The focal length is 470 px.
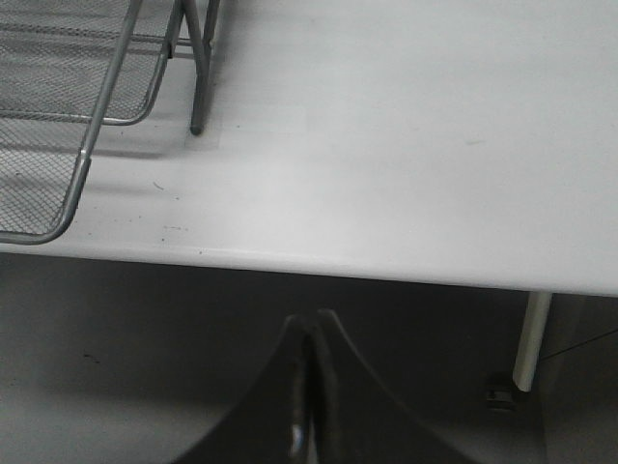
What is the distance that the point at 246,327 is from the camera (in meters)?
1.065

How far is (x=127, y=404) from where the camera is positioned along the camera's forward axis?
40.19 inches

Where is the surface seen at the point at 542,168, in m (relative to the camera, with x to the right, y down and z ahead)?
(0.199, -0.044, 0.405)

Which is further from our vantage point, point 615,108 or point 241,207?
point 615,108

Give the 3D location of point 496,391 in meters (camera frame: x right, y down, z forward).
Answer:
(0.390, 0.348, 0.981)

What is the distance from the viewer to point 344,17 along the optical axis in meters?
0.480

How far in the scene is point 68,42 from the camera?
0.452 meters

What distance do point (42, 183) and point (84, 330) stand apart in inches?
31.20

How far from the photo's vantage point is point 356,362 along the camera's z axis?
8.7 cm

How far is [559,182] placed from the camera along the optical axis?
0.399 m

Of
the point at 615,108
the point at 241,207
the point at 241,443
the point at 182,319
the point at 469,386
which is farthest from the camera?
the point at 182,319

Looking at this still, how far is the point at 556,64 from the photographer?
17.91 inches

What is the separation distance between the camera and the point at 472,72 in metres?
0.450

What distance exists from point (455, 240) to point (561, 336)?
1.666ft

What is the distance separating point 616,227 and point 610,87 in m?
0.147

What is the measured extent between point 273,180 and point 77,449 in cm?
89.2

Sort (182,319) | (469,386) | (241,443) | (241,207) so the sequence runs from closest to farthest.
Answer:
(241,443) → (241,207) → (469,386) → (182,319)

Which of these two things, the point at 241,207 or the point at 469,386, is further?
the point at 469,386

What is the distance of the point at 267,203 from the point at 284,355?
0.303 meters

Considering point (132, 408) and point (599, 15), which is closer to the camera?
point (599, 15)

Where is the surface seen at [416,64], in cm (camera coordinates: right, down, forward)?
(10.5, -14.8, 45.4)

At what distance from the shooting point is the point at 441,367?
0.999 meters

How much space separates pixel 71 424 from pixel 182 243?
0.852m
